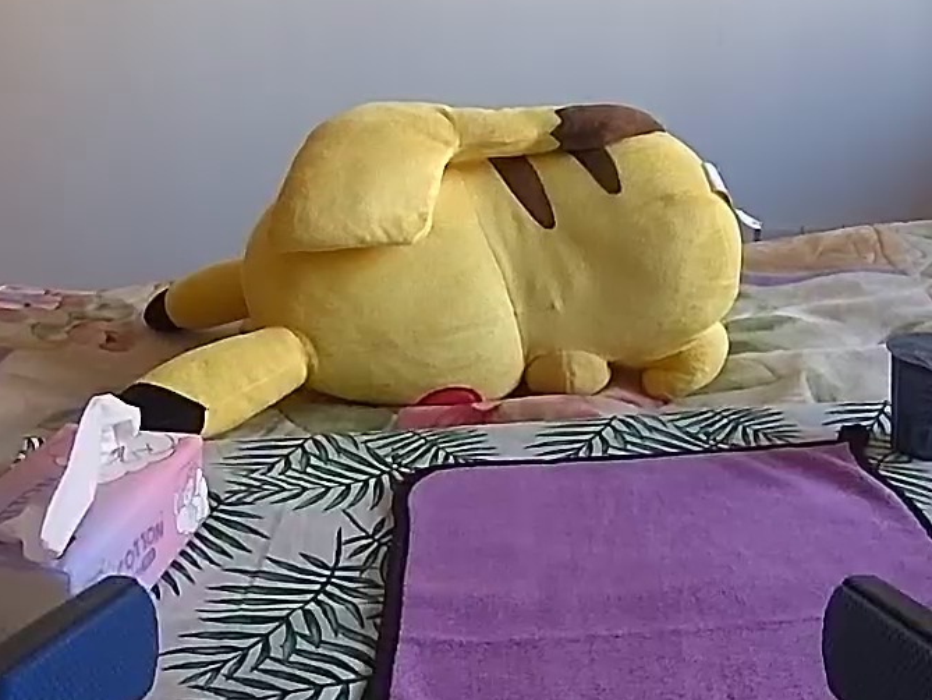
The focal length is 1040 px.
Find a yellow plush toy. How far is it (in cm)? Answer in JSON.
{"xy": [489, 260], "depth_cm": 74.5}
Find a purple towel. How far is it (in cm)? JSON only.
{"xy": [656, 594], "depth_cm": 46.5}
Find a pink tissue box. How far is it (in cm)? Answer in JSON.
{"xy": [96, 529], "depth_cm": 43.2}
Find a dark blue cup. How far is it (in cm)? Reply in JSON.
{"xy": [931, 406], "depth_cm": 58.4}
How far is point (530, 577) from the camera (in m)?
0.48
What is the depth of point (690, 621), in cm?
44.3
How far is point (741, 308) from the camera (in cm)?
93.3
